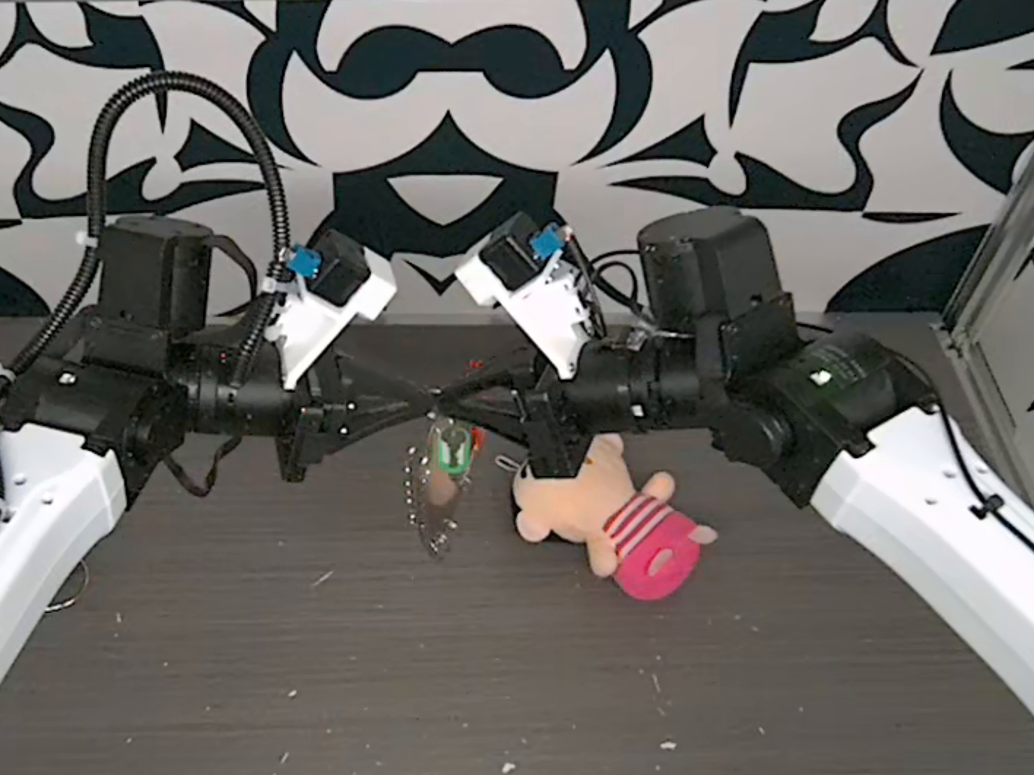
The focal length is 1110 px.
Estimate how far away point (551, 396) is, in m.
0.635
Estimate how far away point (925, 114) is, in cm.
110.0
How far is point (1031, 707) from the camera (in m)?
0.492
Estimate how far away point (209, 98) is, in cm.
60.2
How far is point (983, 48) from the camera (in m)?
1.054
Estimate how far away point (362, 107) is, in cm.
109.0
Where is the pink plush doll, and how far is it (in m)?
(634, 537), 0.987 m
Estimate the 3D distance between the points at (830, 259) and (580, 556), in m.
0.491
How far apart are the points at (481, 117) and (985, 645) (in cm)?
74.7
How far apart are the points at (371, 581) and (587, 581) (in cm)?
20.0
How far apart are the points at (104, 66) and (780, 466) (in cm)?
77.5
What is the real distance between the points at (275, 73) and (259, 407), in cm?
50.8
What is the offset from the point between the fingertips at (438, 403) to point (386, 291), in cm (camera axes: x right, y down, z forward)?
-3.4, -6.4, -7.9
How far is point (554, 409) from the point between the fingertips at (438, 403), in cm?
10.8
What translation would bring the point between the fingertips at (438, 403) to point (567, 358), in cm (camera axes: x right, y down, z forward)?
7.2, -2.4, -8.0
